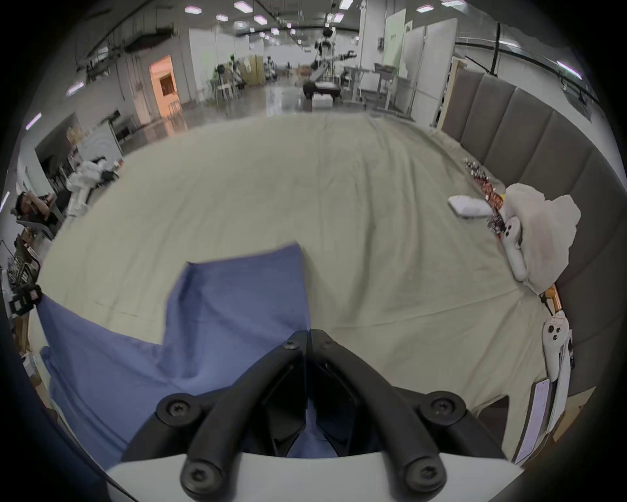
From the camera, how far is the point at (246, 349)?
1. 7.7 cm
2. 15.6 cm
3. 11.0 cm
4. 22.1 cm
2
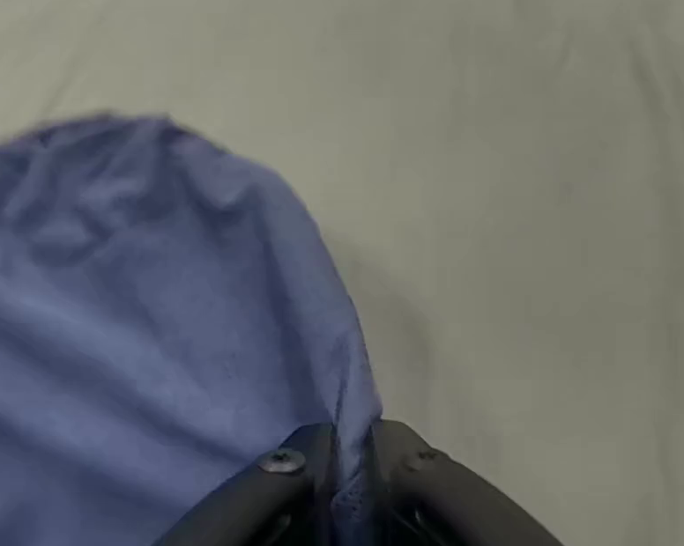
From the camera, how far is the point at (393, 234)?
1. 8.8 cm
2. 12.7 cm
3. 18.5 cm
3
